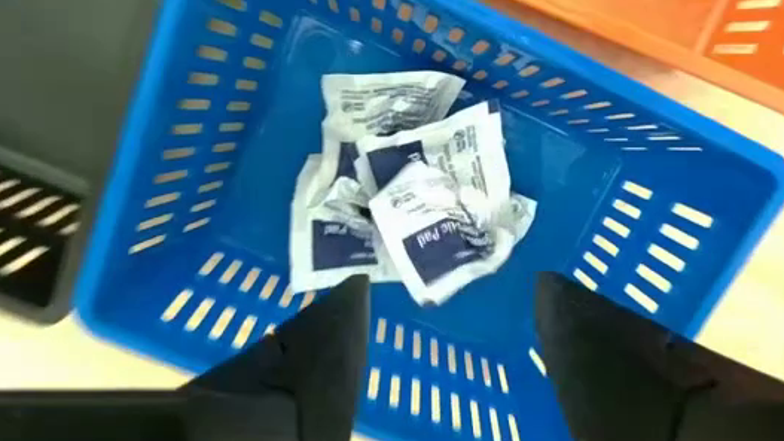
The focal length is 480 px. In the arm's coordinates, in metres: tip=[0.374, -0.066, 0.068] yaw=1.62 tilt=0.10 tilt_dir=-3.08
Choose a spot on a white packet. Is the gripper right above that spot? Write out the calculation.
White packet: at (450, 243)
Going straight down, the gripper lands at: (440, 240)
Gap right in the image ~ 0.003 m
Gap up in the image ~ -0.001 m
Image right, in the arm's axes = (cos(yaw), sin(yaw)) = (cos(1.62), sin(1.62)) = (-0.049, 0.999)
Image up, in the arm's axes = (-sin(yaw), cos(yaw)) = (-0.999, -0.049)
Move = gap right * image right + gap up * image up = 0.003 * (-0.049, 0.999) + (-0.001) * (-0.999, -0.049) = (0.001, 0.003) m
New position = tip + move = (0.374, -0.066) + (0.001, 0.003) = (0.375, -0.063) m
Distance to move = sqrt(0.001**2 + 0.003**2) = 0.003 m
Lined up (within 0.02 m)? 0.003 < 0.02, so yes
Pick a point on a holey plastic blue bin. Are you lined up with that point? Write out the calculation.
Holey plastic blue bin: at (658, 189)
Going straight down, the gripper lands at: (440, 240)
Gap right in the image ~ 0.069 m
Gap up in the image ~ 0.014 m
Image right, in the arm's axes = (cos(yaw), sin(yaw)) = (cos(1.62), sin(1.62)) = (-0.049, 0.999)
Image up, in the arm's axes = (-sin(yaw), cos(yaw)) = (-0.999, -0.049)
Move = gap right * image right + gap up * image up = 0.069 * (-0.049, 0.999) + 0.014 * (-0.999, -0.049) = (-0.017, 0.068) m
New position = tip + move = (0.374, -0.066) + (-0.017, 0.068) = (0.357, 0.002) m
Distance to move = sqrt((-0.017)**2 + 0.068**2) = 0.070 m
Lined up (within 0.02 m)? 0.070 >= 0.02, so no
